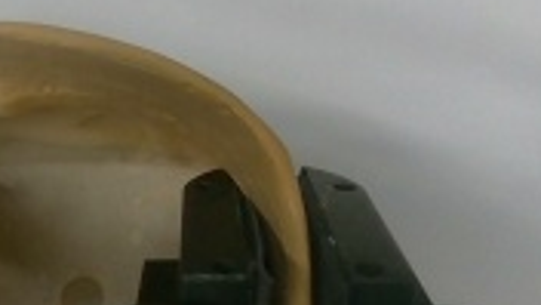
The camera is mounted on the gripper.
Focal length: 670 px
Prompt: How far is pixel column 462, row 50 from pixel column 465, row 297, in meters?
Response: 0.067 meters

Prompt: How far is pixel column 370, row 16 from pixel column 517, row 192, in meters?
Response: 0.062 meters

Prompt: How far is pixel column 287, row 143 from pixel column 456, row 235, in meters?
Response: 0.049 meters

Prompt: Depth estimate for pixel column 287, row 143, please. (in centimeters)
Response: Maybe 18.1 centimeters.

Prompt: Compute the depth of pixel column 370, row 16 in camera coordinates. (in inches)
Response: Its depth is about 7.6 inches.

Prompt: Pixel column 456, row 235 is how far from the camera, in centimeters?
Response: About 17.3 centimeters from the camera.

